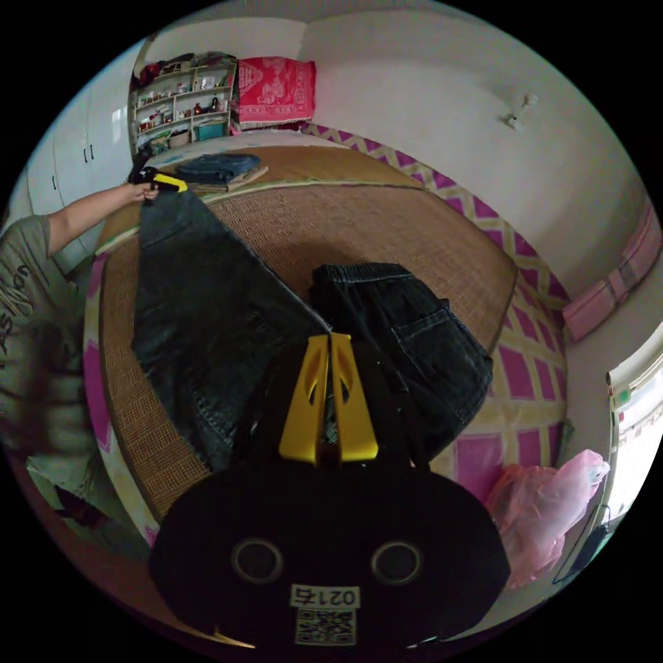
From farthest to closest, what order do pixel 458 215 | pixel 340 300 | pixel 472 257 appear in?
pixel 458 215 → pixel 472 257 → pixel 340 300

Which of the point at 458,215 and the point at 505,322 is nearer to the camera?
the point at 505,322

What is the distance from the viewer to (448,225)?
955mm

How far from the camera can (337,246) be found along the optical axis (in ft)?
1.82

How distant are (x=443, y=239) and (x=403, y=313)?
0.73 m

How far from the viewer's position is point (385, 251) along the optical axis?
1.988 feet

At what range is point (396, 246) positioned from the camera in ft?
2.12

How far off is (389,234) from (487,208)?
1.38 m

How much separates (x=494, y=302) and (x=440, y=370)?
2.142 feet

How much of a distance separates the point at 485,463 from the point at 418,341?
15.89 inches

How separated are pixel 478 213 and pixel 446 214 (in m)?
0.53

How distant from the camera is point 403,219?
31.12 inches

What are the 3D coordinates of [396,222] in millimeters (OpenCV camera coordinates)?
(276, -508, 755)

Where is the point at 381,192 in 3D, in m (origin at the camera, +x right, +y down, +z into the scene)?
(0.270, -0.826, 0.924)

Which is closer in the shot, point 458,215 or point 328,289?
point 328,289

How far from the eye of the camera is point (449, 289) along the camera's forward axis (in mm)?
610

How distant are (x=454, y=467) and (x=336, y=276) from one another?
1.651ft

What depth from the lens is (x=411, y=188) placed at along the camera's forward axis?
1.19m

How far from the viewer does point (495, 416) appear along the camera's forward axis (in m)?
0.43

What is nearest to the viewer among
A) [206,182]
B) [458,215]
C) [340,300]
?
[340,300]

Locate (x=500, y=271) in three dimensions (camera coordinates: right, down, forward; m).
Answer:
(0.994, -0.391, 0.883)

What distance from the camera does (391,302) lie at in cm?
38.8
